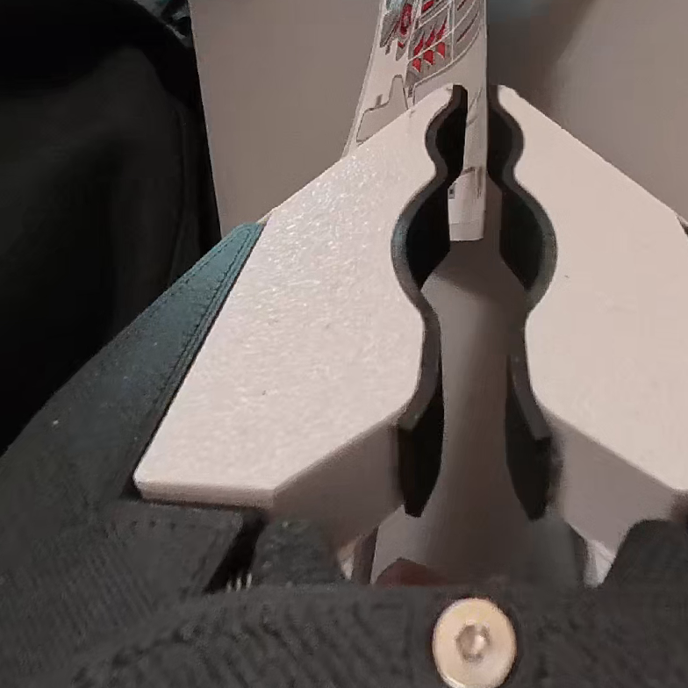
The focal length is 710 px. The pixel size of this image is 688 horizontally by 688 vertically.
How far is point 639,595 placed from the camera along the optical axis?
0.184 ft

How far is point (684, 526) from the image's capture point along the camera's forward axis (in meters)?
0.06

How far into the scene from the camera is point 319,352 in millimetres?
81

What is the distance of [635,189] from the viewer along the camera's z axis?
9.3cm

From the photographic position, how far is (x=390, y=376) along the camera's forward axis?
3.06 inches

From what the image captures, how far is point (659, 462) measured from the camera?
0.07m
